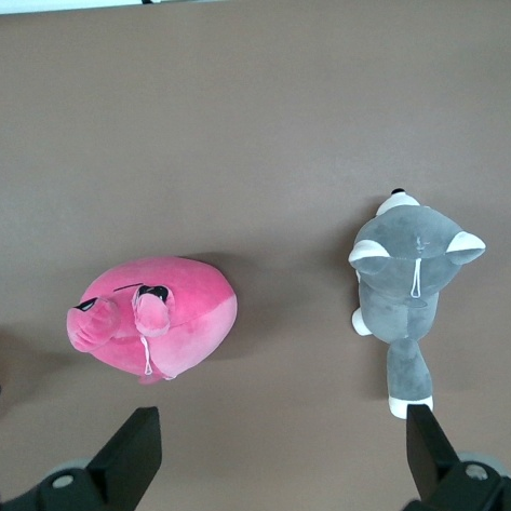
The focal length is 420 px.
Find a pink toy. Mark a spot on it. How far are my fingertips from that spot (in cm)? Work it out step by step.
Where the fingertips would meet: at (284, 413), depth ~ 16.4 cm
Pink toy: at (153, 315), depth ~ 39.7 cm
Ahead = object depth - fingertip depth = 39.7 - 16.4 = 23.3 cm
Right of the fingertips ~ -13.9 cm
Down from the fingertips ~ -0.7 cm
Total distance = sqrt(ahead**2 + right**2 + down**2) = sqrt(23.3**2 + (-13.9)**2 + (-0.7)**2) = 27.1 cm
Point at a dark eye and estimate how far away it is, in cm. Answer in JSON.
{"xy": [86, 305], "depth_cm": 40.7}
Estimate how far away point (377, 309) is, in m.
0.509
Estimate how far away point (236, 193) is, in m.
0.573
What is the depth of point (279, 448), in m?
0.619
